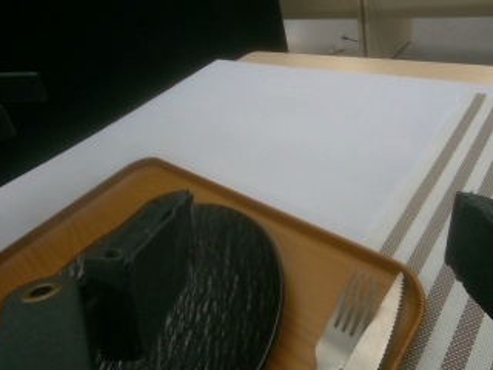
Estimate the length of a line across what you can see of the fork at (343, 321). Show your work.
Physical size ~ 2.3 cm
Edge pixels: (330, 316), (362, 330)
Size in the image = sqrt((362 - 330)**2 + (330 - 316)**2) = 35 px
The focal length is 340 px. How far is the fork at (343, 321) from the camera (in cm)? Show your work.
Depth = focal length * physical size / size in the image = 340 * 2.3 / 35 = 22.3 cm
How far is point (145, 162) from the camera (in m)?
0.423
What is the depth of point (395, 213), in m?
0.290
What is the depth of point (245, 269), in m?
0.253
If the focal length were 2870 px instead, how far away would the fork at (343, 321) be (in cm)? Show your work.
Depth = focal length * physical size / size in the image = 2870 * 2.3 / 35 = 188.6 cm
